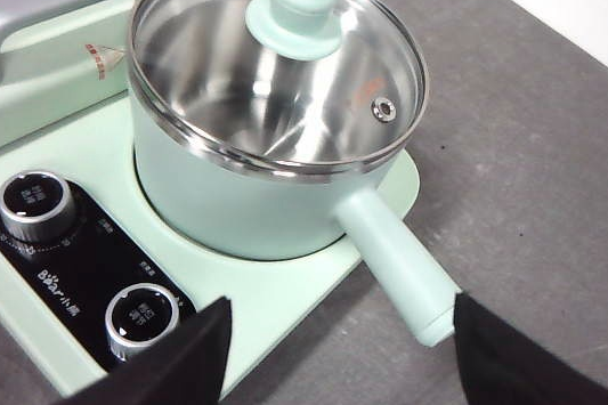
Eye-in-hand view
Compute the lateral displacement of the lid at 318,115 from the center of the fingertips. A rough figure will do.
12 mm to the left
Give the vertical distance between the gripper's pointing direction and the lid at 318,115 in the hand-mounted camera view. A rough figure will do.
13 mm up
What's the horizontal offset of the side handle at 413,278 from the tool tip in this view? A rough figure will do.
33 mm to the right
Determine if the end effector, advanced 300 mm along its pointing direction, would still be short of the lid at 318,115.
nope
